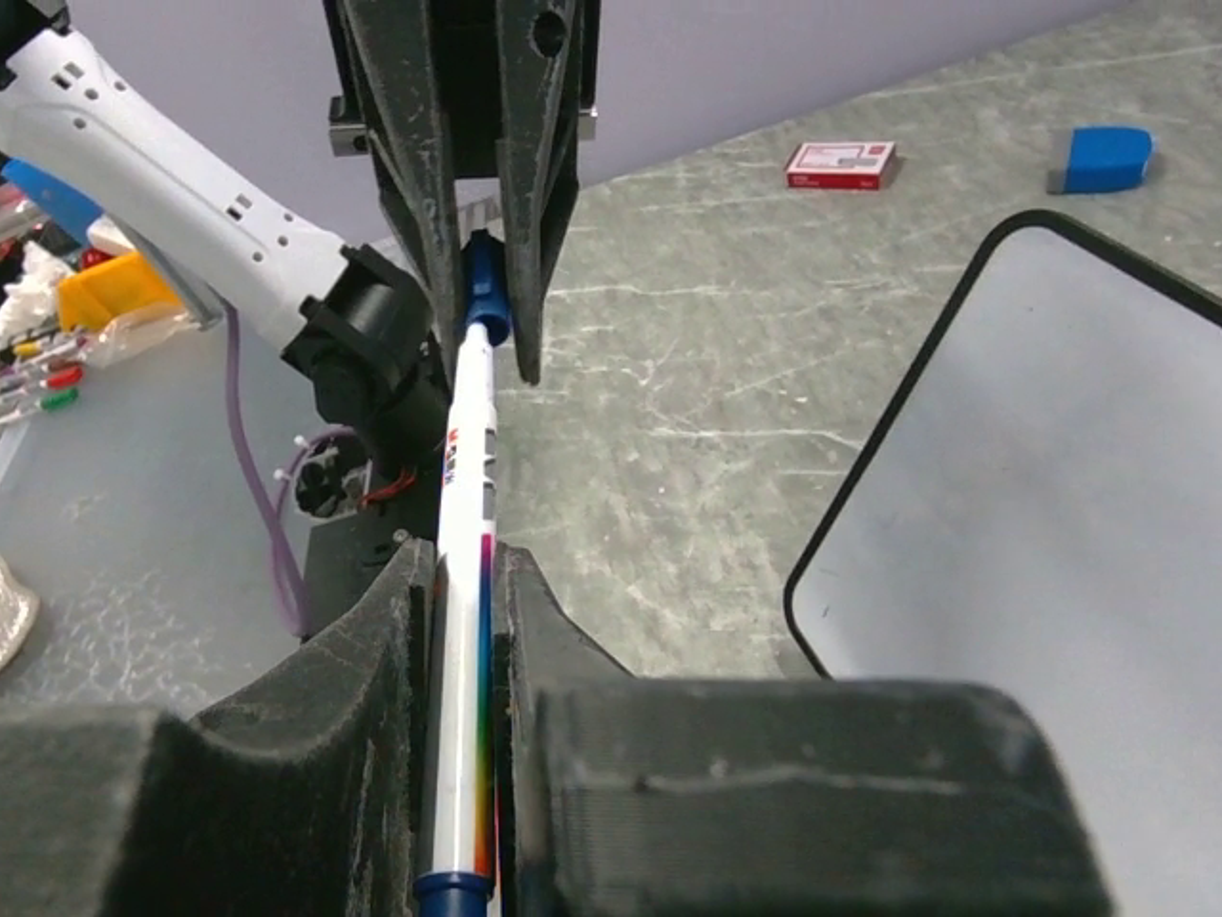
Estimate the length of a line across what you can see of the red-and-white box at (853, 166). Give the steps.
Physical size ≈ 7.1 cm
Edge pixels: (789, 166), (888, 166)
Size in pixels = 888 - 789 = 99 px
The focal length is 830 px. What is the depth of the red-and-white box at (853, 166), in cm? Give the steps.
Distance from the camera = focal length × physical size / size in pixels = 830 × 7.1 / 99 = 59.5 cm
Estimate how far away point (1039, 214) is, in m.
0.271
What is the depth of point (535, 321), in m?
0.204
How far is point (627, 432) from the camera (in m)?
0.541
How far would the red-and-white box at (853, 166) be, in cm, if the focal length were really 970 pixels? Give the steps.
Distance from the camera = focal length × physical size / size in pixels = 970 × 7.1 / 99 = 69.6 cm
